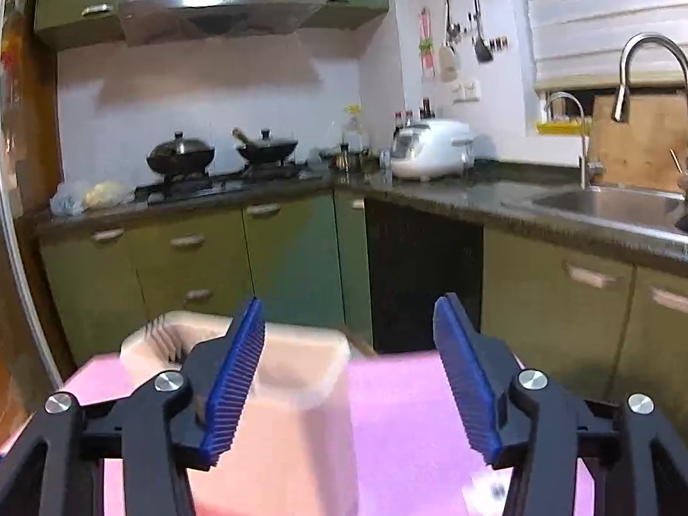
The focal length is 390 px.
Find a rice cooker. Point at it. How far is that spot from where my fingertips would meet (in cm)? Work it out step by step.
Where the fingertips would meet: at (347, 318), depth: about 12.9 cm
Rice cooker: at (430, 148), depth: about 133.8 cm
Ahead = object depth - fingertip depth = 133.8 - 12.9 = 120.9 cm
Right of the fingertips: about 30.2 cm
Down from the fingertips: about -25.7 cm
Total distance = sqrt(ahead^2 + right^2 + down^2) = sqrt(120.9^2 + 30.2^2 + (-25.7)^2) = 127.2 cm
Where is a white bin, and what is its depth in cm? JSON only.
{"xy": [289, 477], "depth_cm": 18.2}
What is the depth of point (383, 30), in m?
1.948
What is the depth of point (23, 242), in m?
1.084
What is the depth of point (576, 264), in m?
0.651
